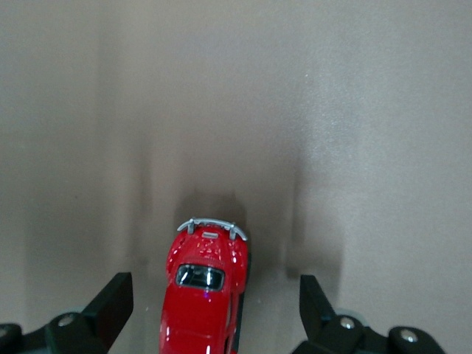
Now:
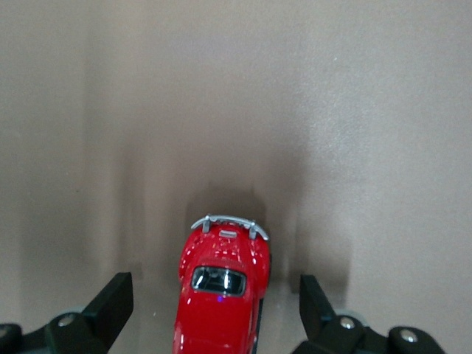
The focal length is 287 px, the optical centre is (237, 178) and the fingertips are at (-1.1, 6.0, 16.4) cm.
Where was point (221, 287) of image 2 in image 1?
[203, 283]
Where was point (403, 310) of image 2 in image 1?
[395, 307]
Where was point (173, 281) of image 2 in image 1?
[163, 278]
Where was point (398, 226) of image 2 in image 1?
[392, 225]
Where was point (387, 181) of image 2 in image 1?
[381, 182]
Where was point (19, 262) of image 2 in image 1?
[23, 262]
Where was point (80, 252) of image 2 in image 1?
[79, 253]
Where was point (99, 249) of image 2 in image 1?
[100, 248]
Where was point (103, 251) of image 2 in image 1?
[104, 250]
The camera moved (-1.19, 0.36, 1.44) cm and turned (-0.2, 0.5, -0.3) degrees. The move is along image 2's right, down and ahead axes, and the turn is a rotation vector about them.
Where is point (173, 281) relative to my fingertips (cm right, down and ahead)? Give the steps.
Match in image 1: (163, 278)
Lens distortion: small, but there's too little parallax to triangulate reliably
Depth ≈ 16.3 cm
Right of the camera = (x - centre x) × depth / focal length = (173 - 237) × 16.3 / 287 = -3.6 cm
Down from the camera = (y - centre y) × depth / focal length = (281 - 178) × 16.3 / 287 = 5.8 cm
Offset = (right, down, depth) - fingertips = (-3.6, 5.8, 16.3) - (-1.1, 6.0, 16.4) = (-2.5, -0.2, -0.1) cm
Between the fingers? maybe
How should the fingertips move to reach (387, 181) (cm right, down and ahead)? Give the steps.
Match in image 1: (381, 182)
Lens distortion: small
Without the rotation = (381, 182) rotated by (0.2, -0.5, 0.3) degrees = (378, 182)
Shift in x = 378 - 387 = -9 px, too small to triangulate
Depth ≈ 14.5 cm
Right of the camera = (x - centre x) × depth / focal length = (387 - 237) × 14.5 / 287 = 7.6 cm
Down from the camera = (y - centre y) × depth / focal length = (181 - 178) × 14.5 / 287 = 0.2 cm
Offset = (right, down, depth) - fingertips = (7.6, 0.2, 14.5) - (-1.1, 6.0, 16.4) = (8.7, -5.8, -1.9) cm
Between the fingers? no
